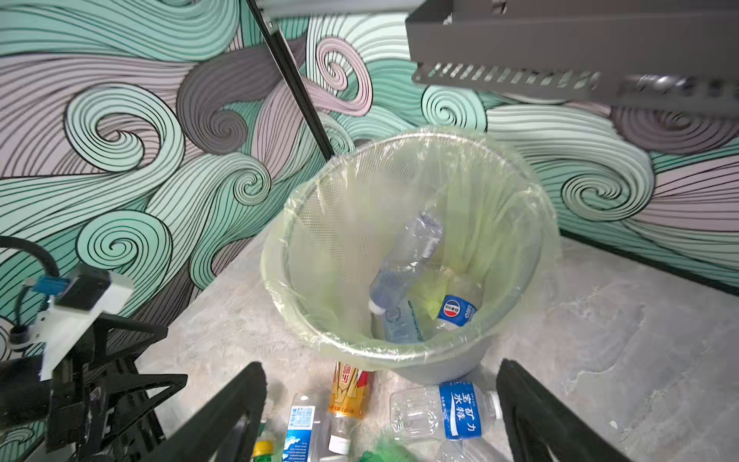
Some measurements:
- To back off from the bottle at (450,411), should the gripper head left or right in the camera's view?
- left
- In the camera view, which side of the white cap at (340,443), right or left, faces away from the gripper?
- left
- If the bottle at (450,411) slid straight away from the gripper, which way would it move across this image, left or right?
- right
